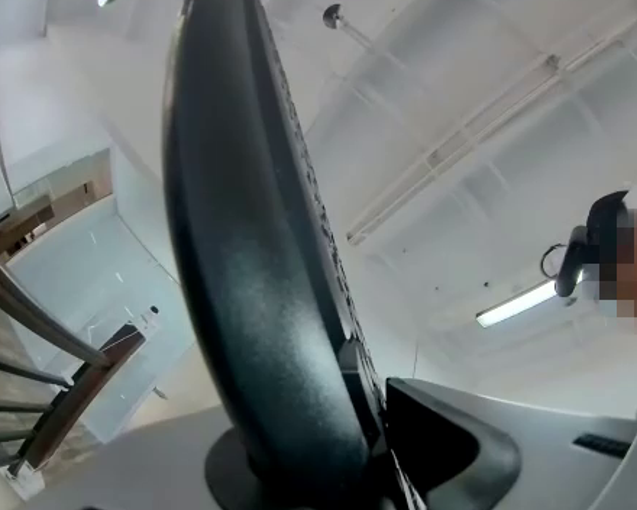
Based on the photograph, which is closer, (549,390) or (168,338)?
(549,390)

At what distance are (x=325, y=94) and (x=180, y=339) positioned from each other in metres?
3.641

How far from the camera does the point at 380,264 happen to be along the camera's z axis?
2990 millimetres

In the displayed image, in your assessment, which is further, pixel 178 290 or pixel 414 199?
pixel 178 290

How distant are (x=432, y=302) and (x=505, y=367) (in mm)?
1590

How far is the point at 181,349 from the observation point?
2.757 metres

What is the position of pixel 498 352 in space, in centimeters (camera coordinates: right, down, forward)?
(276.4, 153.2, 248.2)

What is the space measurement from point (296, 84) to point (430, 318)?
3678 millimetres

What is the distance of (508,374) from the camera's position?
2149mm

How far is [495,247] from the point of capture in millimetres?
2074

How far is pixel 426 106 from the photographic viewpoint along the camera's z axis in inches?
72.59

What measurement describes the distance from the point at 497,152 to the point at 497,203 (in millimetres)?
558

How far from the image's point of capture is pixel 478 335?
8.274 ft

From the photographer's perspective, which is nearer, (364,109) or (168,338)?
(364,109)

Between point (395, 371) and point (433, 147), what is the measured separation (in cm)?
248.0

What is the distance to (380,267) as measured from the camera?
3021 mm

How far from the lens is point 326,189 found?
2.819 m

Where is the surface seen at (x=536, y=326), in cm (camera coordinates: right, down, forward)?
(294.1, 96.4, 198.0)

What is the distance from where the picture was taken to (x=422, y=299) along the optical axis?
2929 mm

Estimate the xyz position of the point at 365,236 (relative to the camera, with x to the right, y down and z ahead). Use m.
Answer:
(0.623, -0.250, 2.882)

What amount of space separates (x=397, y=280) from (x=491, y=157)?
1985 millimetres
